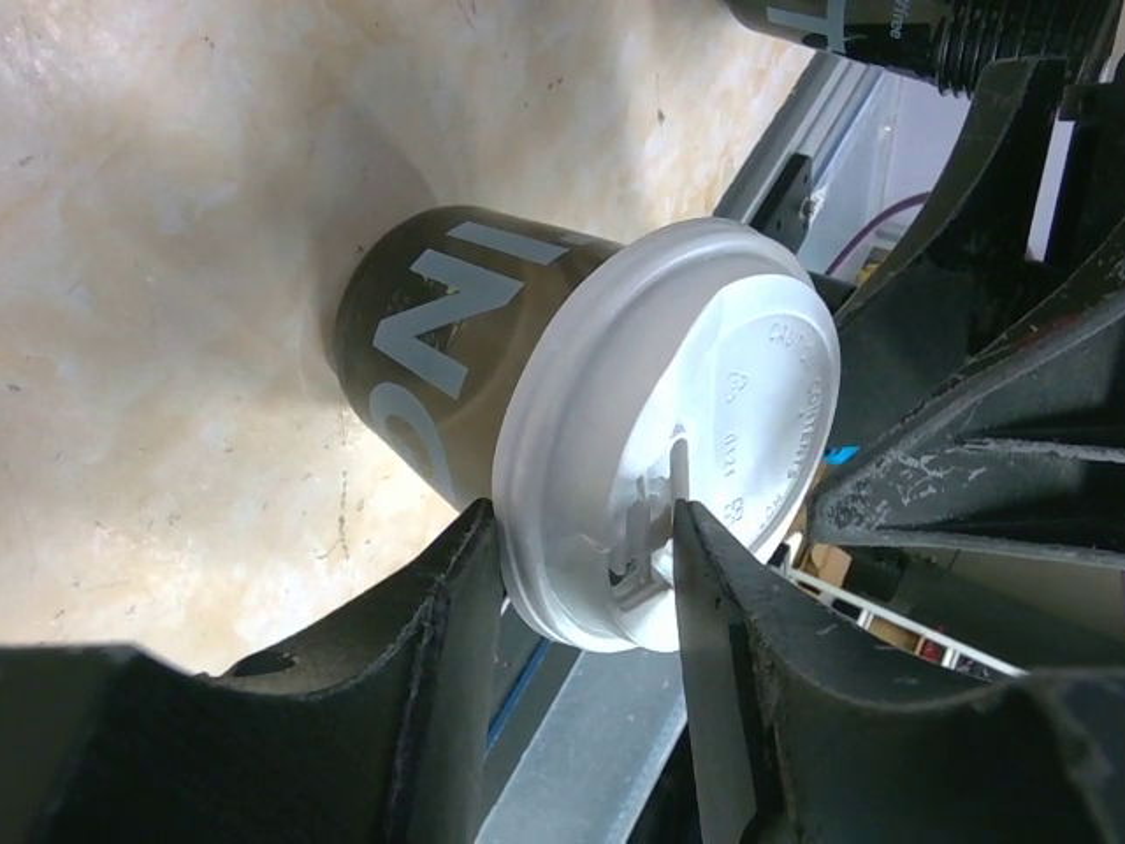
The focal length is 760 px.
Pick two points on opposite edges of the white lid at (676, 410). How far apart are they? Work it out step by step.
Physical size ≈ 8.5 cm
Opposite edges: (561, 641), (764, 235)
Apparent size = √((764 − 561)² + (641 − 235)²) = 454 px
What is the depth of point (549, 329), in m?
0.13
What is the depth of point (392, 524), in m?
0.24
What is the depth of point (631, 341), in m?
0.13
